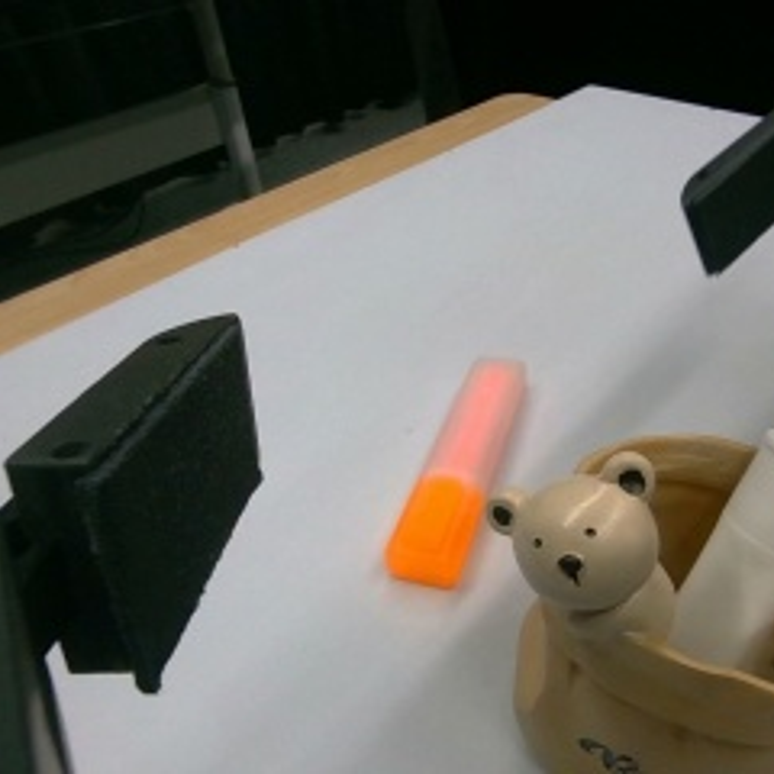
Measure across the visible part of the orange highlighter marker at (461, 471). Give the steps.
Physical size ≈ 2.3 cm
Endpoints: (431, 460), (489, 481)
Apparent size = √((489 − 431)² + (481 − 460)²) = 62 px
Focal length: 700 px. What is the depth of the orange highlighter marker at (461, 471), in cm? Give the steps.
Distance = focal length × physical size / apparent size = 700 × 2.3 / 62 = 26.0 cm
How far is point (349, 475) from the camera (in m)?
0.284
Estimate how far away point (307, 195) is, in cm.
54.5
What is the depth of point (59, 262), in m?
1.803
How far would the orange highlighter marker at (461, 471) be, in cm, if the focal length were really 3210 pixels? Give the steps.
Distance = focal length × physical size / apparent size = 3210 × 2.3 / 62 = 119.1 cm
